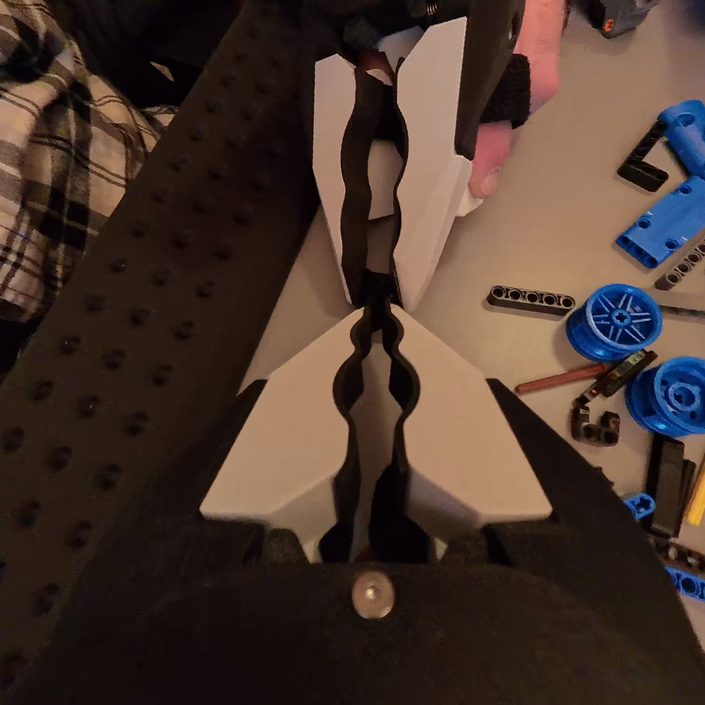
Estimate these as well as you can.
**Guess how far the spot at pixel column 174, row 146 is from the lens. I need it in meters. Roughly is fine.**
about 0.21 meters

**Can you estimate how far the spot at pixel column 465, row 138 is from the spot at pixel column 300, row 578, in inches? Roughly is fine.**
about 5 inches

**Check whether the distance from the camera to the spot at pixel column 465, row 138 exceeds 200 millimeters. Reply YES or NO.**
NO

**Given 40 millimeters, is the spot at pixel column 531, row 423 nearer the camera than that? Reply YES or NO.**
NO

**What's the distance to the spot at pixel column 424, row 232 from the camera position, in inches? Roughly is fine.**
about 6 inches

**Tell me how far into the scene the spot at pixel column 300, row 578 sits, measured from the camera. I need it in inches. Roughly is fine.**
about 2 inches

